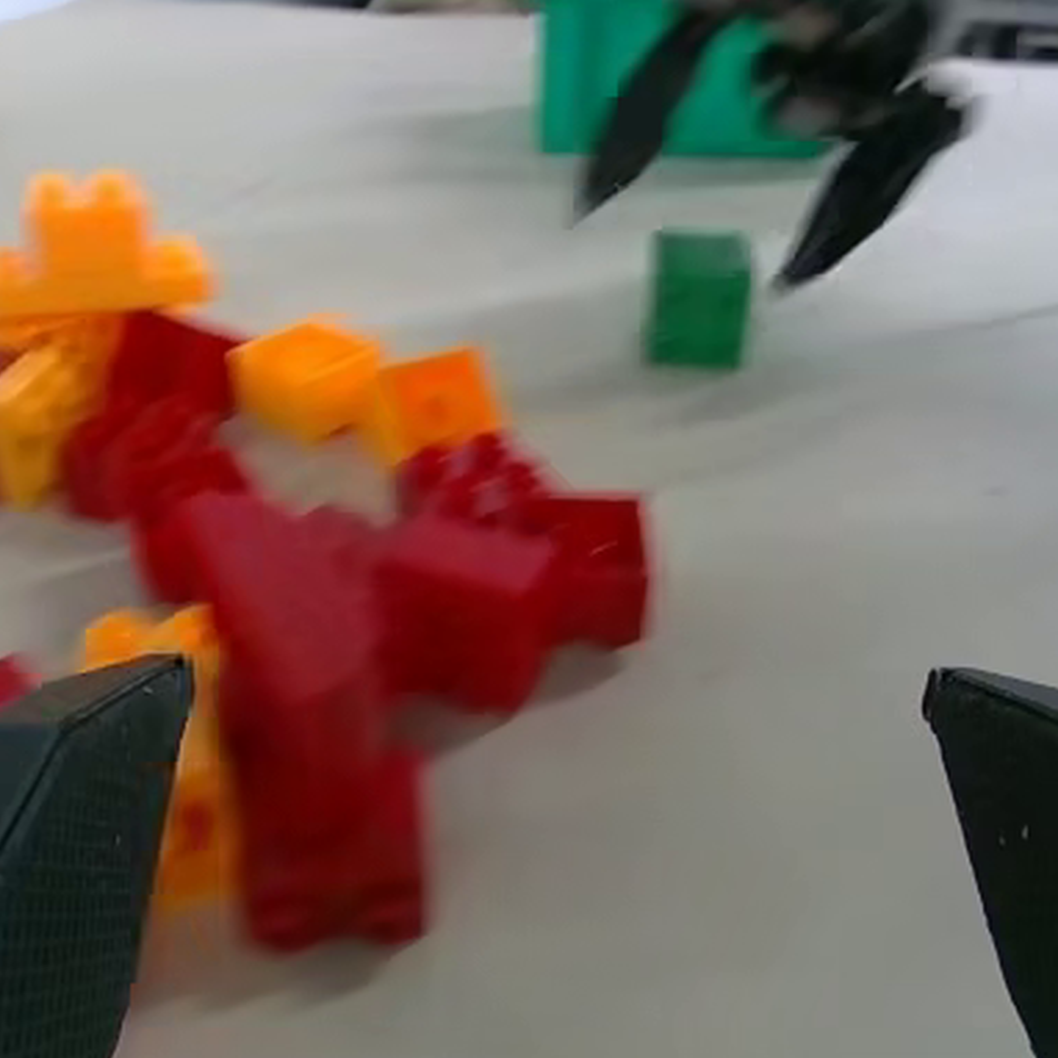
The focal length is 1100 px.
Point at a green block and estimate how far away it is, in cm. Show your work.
Pixel: (702, 270)
Opposite edges: (696, 364), (703, 234)
Size in the image = sqrt((703 - 696)^2 + (364 - 234)^2) = 130 px
Real size: about 4.1 cm
Depth = focal length * real size / size in the image = 1100 * 4.1 / 130 = 34.7 cm
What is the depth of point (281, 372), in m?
0.297
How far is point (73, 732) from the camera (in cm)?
7.7
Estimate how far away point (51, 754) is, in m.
0.073
